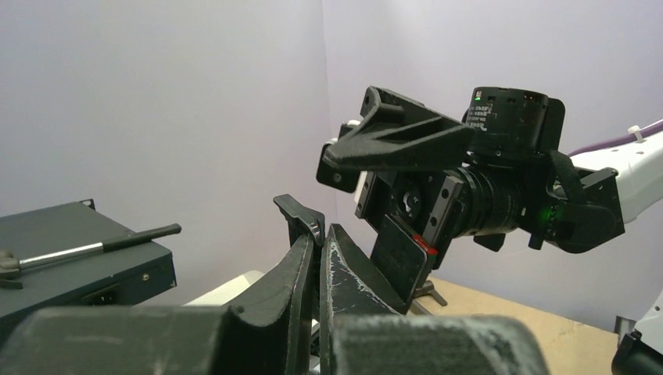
Q: In this picture, how far from the camera is point (73,217) in inches? Just the number.
A: 17.6
Q: Of the two, point (169,298) and point (349,248), which one is farther back?
A: point (169,298)
Q: Guess how far point (338,204) is from the lens. I need it in inches. Just the number.
A: 42.8
Q: how about point (503,308), is it farther than 50 inches from the camera
True or false?
A: false
Q: I'd like the distance from the camera to point (136,162). I need it in inches. Just the number.
A: 24.0
Q: How far does point (625,180) lie from the point of view of this shot in inches? Just the number.
A: 10.9
